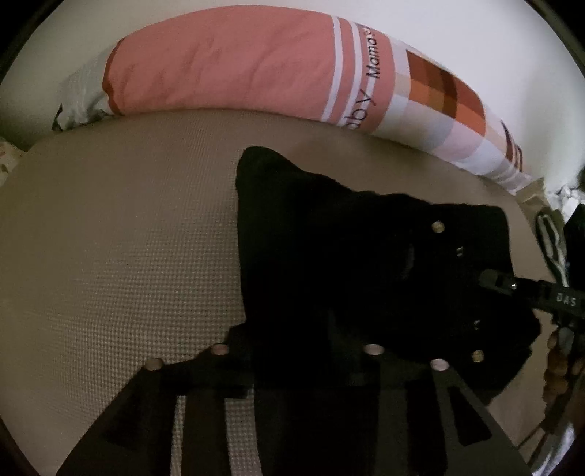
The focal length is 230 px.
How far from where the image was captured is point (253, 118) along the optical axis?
0.782ft

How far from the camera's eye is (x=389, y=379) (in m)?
0.064

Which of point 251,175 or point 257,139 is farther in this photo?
point 257,139

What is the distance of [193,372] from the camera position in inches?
2.67

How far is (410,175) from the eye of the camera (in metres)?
0.251

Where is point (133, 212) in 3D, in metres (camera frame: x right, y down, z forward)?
(-0.126, -0.028, 0.145)

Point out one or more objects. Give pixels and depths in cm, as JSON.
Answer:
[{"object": "beige mat", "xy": [128, 238], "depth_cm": 13.4}, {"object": "pillow", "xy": [219, 70], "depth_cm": 18.5}]

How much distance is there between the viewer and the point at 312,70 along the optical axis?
191mm

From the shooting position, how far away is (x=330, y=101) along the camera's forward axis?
221mm

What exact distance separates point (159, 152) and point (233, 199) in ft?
0.341

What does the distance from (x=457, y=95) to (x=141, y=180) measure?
405 mm

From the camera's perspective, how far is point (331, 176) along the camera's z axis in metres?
0.209

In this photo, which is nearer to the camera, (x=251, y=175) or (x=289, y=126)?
(x=251, y=175)

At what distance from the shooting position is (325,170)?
0.212 meters

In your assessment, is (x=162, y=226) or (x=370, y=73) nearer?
(x=162, y=226)

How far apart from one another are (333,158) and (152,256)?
0.197 m

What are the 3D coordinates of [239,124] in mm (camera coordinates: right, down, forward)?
(-61, -142, 226)

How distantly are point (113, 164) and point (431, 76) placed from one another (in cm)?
39.3
